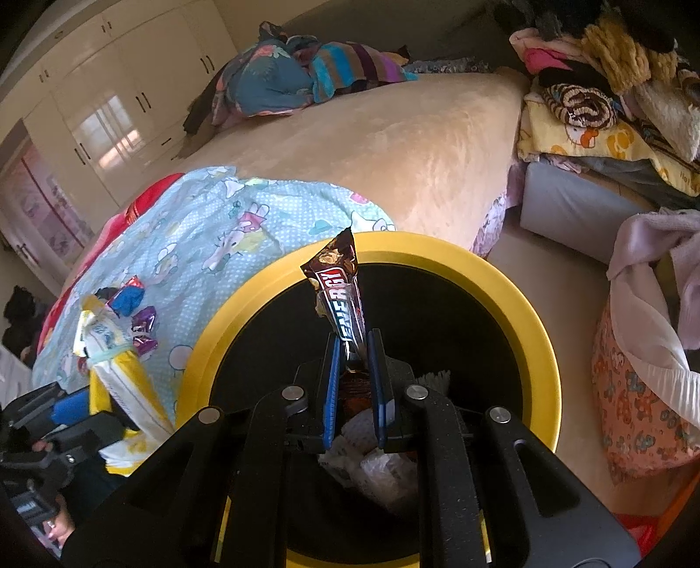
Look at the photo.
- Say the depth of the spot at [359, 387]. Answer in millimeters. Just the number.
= 112
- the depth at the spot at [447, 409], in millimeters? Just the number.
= 68
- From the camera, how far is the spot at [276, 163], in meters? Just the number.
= 0.538
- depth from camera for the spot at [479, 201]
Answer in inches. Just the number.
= 20.7
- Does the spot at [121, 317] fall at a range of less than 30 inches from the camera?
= Yes
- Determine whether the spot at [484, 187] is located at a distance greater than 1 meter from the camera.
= No
